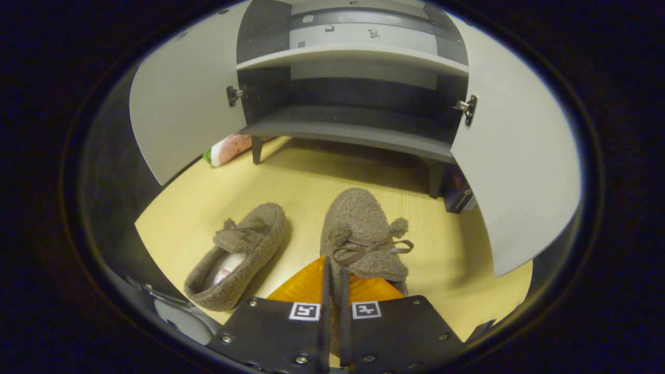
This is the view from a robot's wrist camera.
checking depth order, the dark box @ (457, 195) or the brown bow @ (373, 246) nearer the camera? brown bow
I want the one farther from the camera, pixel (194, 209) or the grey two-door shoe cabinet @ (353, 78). grey two-door shoe cabinet @ (353, 78)
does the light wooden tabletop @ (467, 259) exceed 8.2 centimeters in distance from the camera Yes
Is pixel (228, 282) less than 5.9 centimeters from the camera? No
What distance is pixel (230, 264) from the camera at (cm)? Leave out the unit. 17
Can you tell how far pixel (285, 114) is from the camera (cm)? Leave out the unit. 42
